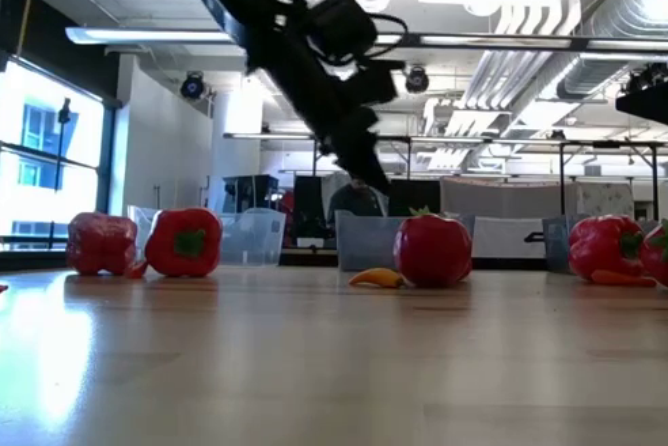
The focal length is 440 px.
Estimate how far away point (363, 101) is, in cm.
49.6
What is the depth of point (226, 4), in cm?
45.3
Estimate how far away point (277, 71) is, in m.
0.48
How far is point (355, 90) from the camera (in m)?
0.49
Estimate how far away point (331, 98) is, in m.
0.49
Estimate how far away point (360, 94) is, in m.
0.49
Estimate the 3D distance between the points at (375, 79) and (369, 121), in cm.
8.7
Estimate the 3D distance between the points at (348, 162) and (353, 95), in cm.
7.4
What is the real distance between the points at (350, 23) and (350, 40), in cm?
1.7
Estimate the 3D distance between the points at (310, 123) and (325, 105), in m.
0.03
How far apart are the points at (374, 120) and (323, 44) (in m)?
0.13
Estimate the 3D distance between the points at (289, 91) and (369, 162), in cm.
11.8
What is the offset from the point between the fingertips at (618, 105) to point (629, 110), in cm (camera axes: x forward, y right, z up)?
-1.2, 0.5, -0.8
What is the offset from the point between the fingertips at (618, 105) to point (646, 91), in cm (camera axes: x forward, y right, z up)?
-2.3, 1.8, 0.9
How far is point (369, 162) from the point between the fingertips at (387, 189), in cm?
4.2
